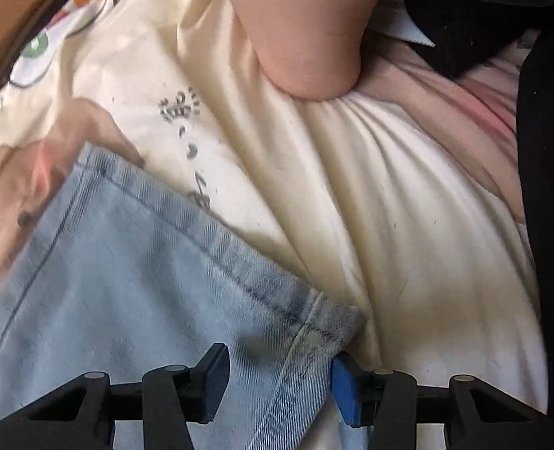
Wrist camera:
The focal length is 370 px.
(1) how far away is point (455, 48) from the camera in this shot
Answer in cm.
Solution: 17.7 cm
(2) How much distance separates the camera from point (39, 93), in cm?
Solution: 24.1 cm
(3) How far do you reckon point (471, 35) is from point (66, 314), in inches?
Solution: 11.4 in
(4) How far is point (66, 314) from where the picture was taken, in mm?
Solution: 190 mm
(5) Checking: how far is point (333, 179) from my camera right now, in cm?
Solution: 18.4 cm
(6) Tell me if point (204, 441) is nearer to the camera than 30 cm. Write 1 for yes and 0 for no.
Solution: 1
